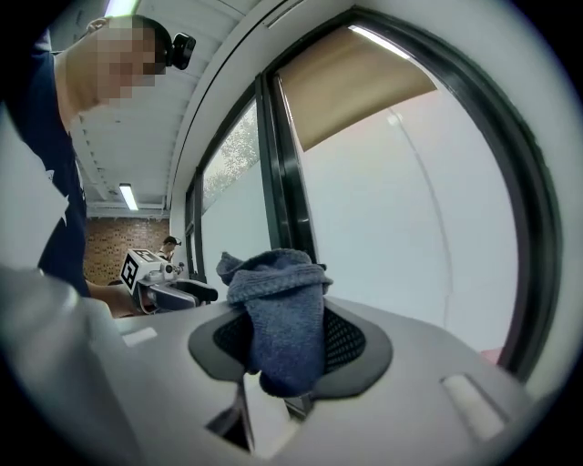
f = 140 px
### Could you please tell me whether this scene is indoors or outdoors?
Indoors, beside large windows

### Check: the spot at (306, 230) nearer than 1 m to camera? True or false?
true

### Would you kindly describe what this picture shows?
A fisheye view shows a dark blue knitted item, which looks like a sock, in front of a black mesh-lined opening on a grey surface, with a person wearing a head-mounted device on the left and large dark-framed windows behind.

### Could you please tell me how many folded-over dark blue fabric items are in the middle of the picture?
Just one

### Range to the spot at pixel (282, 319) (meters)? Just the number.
0.067

